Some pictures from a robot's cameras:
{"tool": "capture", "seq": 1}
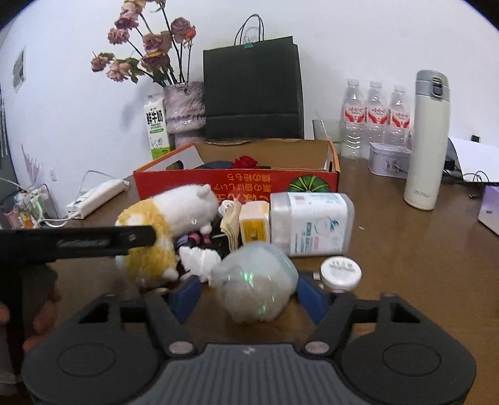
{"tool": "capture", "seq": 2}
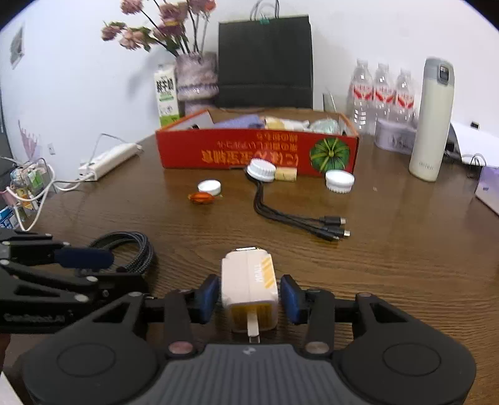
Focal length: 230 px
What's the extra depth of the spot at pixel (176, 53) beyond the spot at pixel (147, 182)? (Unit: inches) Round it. 6
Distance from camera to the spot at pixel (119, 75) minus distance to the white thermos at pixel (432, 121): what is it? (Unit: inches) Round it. 16
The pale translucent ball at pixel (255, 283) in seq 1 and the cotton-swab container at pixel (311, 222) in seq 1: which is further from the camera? cotton-swab container
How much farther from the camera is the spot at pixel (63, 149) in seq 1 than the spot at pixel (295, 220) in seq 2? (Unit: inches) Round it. 29
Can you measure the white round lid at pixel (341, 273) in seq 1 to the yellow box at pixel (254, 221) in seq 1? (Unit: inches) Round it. 4
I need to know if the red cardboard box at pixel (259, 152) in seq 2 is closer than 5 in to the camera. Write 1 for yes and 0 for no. 0
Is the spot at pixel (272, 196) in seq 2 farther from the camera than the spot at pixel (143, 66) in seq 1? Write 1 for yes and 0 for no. 0
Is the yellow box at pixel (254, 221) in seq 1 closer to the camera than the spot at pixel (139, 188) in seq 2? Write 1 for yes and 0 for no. 1
